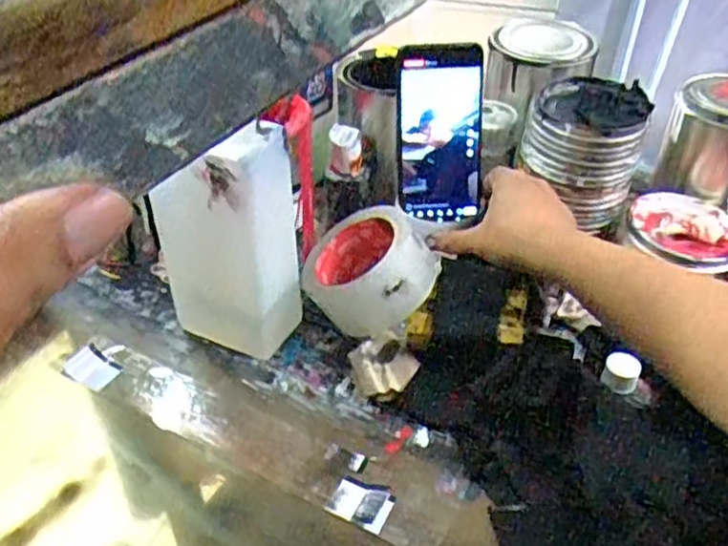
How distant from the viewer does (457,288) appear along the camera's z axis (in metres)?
0.57

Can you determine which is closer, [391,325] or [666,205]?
[391,325]

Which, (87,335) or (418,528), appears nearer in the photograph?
(418,528)

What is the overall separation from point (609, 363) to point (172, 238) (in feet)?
1.18

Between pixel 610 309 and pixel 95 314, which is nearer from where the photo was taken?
pixel 610 309

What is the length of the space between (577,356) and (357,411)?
185 millimetres

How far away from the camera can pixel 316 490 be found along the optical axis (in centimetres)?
49.2

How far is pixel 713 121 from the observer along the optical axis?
2.031 feet

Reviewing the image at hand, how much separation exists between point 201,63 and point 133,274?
1.644 ft

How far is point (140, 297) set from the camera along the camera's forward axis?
0.65 meters

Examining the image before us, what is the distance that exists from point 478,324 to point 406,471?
129 mm

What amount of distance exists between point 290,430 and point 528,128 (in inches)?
13.34

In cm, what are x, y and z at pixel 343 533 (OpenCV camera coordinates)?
(-1.4, 17.7, 47.3)

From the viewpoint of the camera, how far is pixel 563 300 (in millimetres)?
576

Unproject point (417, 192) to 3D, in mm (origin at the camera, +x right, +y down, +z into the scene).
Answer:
(49, -75, 646)

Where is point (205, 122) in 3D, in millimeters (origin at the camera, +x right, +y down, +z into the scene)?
(-45, -43, 197)

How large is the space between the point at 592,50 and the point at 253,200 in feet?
1.29

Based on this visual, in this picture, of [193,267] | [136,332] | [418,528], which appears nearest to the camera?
[418,528]

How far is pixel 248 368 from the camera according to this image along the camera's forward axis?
0.58 m

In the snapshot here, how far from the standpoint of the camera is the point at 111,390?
565 mm

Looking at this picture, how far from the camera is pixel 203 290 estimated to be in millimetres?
568

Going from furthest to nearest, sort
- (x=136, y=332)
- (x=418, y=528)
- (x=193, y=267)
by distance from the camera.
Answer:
1. (x=136, y=332)
2. (x=193, y=267)
3. (x=418, y=528)

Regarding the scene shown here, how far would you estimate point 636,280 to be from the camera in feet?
1.56
